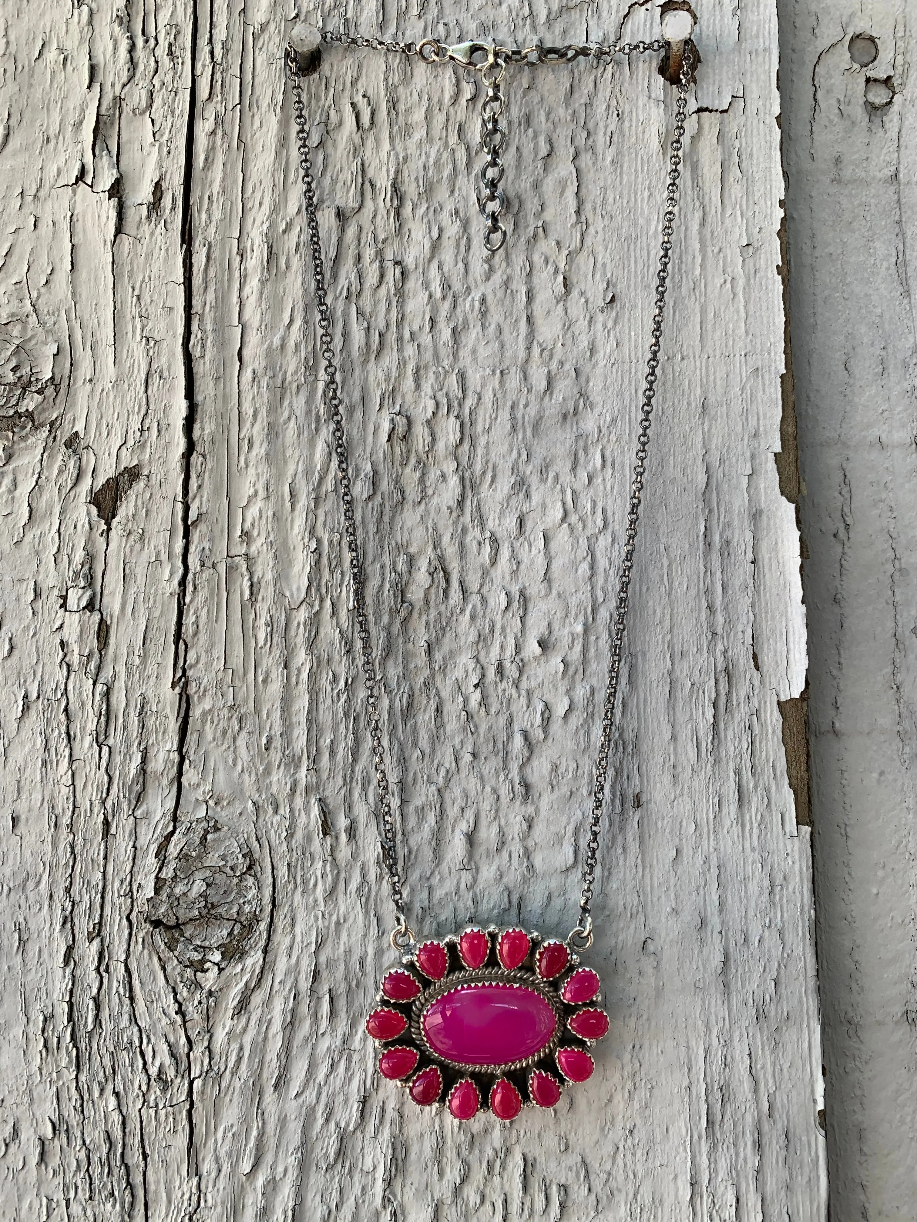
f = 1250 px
Along its longest axis, how long is the necklace?
A) 219 millimeters
B) 426 millimeters
Answer:
A
I'm wondering how far the silver bezel setting located at (488, 979) is from the wood knot located at (206, 896).
A) 29 millimeters
B) 62 millimeters
C) 134 millimeters
Answer:
B
Width of the wood knot located at (206, 896) please.
A) 44 millimeters
B) 6 millimeters
C) 22 millimeters
D) 11 millimeters
Answer:
C
